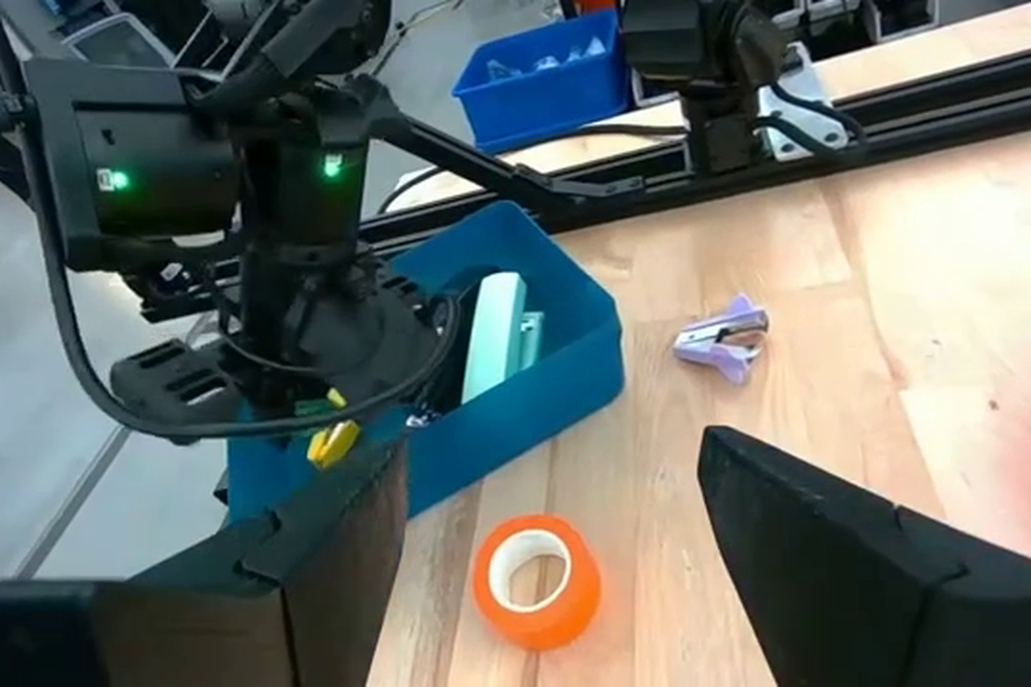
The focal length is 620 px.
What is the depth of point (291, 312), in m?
0.289
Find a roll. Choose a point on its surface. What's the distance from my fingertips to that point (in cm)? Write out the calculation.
Where the fingertips would meet: at (552, 453), depth: about 10.9 cm
Roll: at (539, 626), depth: about 28.8 cm
Ahead = object depth - fingertip depth = 28.8 - 10.9 = 17.9 cm
Right of the fingertips: about 1.1 cm
Down from the fingertips: about 11.2 cm
Straight-line distance = sqrt(ahead^2 + right^2 + down^2) = sqrt(17.9^2 + 1.1^2 + 11.2^2) = 21.1 cm
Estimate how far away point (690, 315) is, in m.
0.421
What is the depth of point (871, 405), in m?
0.328
